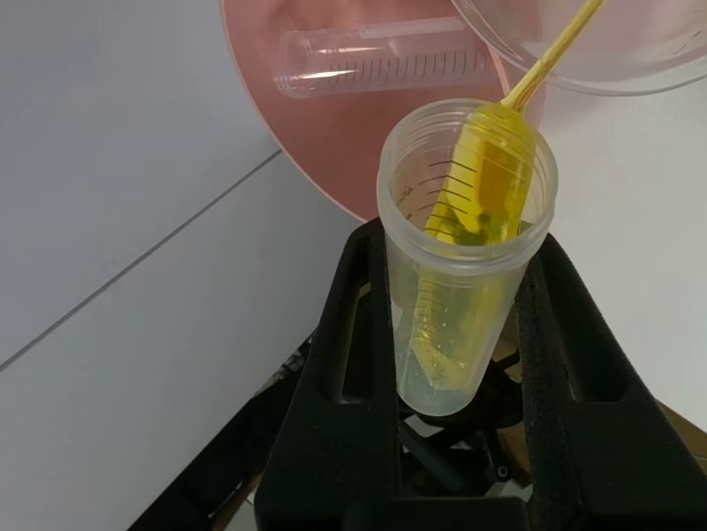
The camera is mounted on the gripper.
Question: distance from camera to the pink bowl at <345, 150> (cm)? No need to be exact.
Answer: 29

